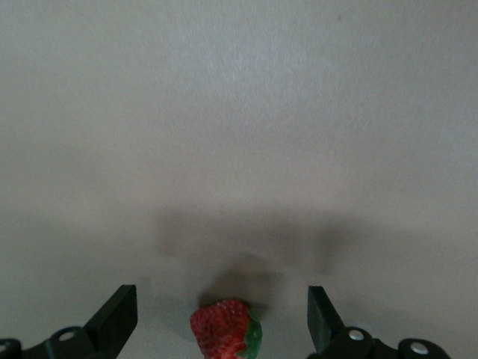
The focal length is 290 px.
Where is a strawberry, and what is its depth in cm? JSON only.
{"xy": [228, 333], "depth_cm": 13.5}
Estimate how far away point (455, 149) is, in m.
0.140
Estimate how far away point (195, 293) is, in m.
0.162
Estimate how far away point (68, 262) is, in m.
0.167
